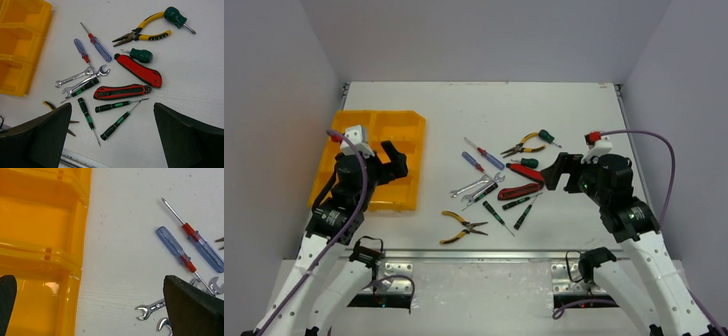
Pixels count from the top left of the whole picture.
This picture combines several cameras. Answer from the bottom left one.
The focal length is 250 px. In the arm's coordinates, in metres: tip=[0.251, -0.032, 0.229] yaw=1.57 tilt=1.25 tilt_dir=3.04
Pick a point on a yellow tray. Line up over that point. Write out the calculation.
Yellow tray: pixel (21, 218)
Going straight down, the gripper lands at: (48, 315)
Error right in the picture ~ -0.053 m
Error up in the picture ~ 0.151 m
Picture right, in the arm's axes = (cos(yaw), sin(yaw)) = (cos(1.57), sin(1.57)) = (0.001, 1.000)
Picture up, in the arm's axes = (-sin(yaw), cos(yaw)) = (-1.000, 0.001)
Move = error right * picture right + error up * picture up = -0.053 * (0.001, 1.000) + 0.151 * (-1.000, 0.001) = (-0.151, -0.053) m
Goal = tip + move = (0.251, -0.032) + (-0.151, -0.053) = (0.100, -0.085) m
Length of the move = sqrt((-0.151)**2 + (-0.053)**2) = 0.160 m
Lined up to begin with (within 0.02 m)? 0.160 >= 0.02, so no
